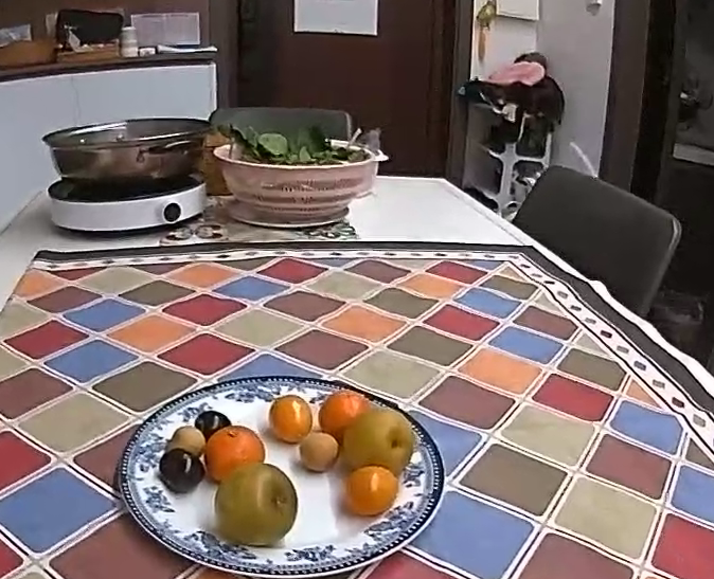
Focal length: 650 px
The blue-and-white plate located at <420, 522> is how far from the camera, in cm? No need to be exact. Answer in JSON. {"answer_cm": 37}
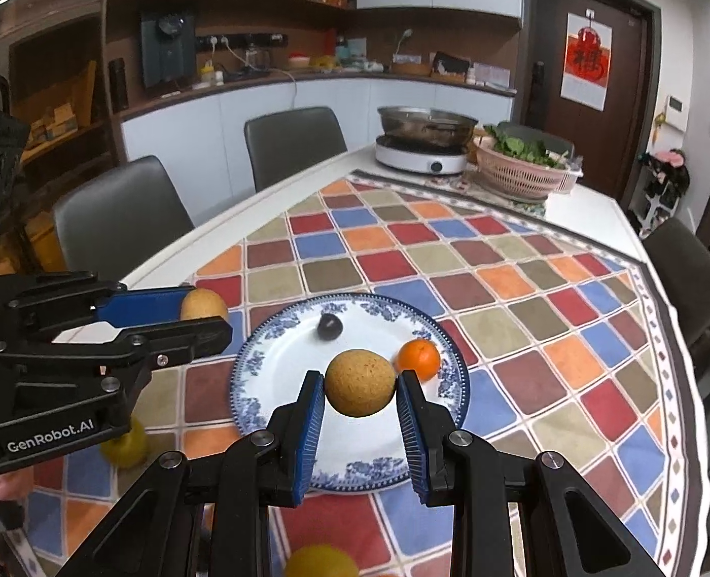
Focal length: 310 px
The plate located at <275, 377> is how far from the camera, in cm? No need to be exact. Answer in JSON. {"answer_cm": 28}
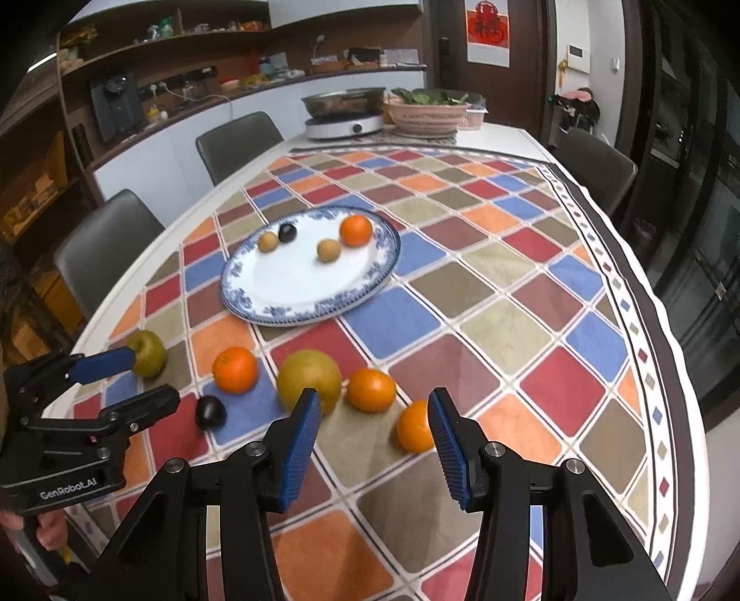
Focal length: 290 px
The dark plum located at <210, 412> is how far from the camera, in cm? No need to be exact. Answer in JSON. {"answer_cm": 19}
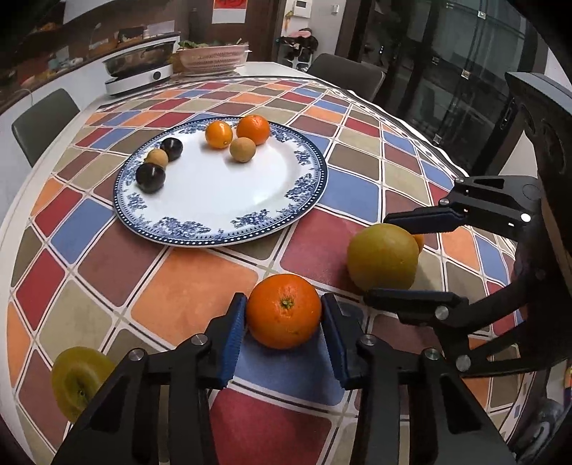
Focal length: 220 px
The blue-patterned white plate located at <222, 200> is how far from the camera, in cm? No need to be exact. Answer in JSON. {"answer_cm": 18}
